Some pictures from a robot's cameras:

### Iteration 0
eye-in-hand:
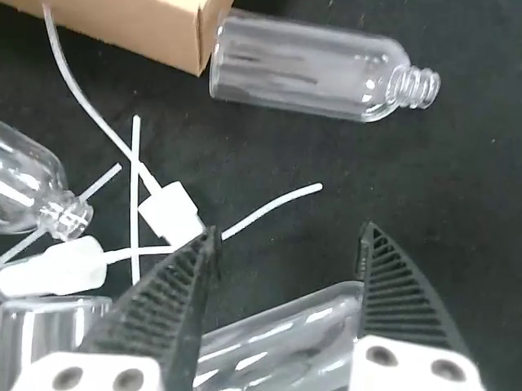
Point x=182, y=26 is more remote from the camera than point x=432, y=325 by 7.3 centimetres.
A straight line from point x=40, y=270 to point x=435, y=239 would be 18.9 centimetres long.

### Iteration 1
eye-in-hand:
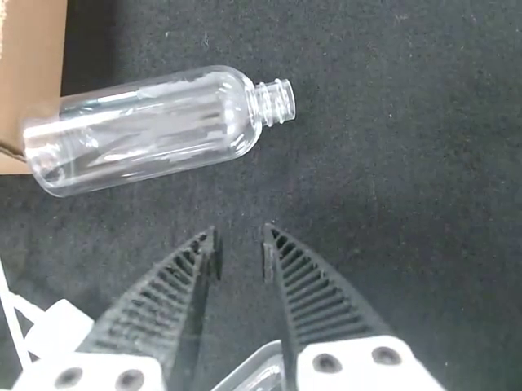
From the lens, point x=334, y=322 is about 9.2 centimetres away.
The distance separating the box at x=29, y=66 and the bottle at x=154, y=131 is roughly 6.7 centimetres.

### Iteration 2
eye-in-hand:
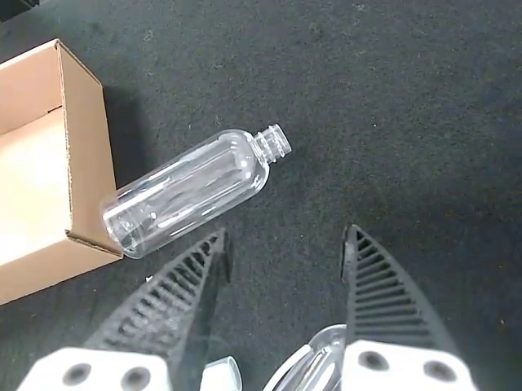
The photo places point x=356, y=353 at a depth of 7.5 centimetres.
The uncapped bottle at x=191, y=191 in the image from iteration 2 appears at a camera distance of 20.3 centimetres.
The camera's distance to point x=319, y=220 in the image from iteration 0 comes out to 19.4 centimetres.
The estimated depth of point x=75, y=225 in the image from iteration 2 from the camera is 18.8 centimetres.
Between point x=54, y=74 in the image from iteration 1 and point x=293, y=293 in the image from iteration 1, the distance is 16.3 centimetres.
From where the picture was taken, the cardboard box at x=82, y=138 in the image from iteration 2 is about 23.2 centimetres away.
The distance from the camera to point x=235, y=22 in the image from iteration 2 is 29.2 centimetres.
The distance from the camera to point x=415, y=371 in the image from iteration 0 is 7.3 centimetres.
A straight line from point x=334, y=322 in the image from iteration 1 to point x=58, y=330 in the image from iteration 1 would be 12.8 centimetres long.
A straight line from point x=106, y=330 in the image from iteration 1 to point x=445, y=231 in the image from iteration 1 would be 15.9 centimetres long.
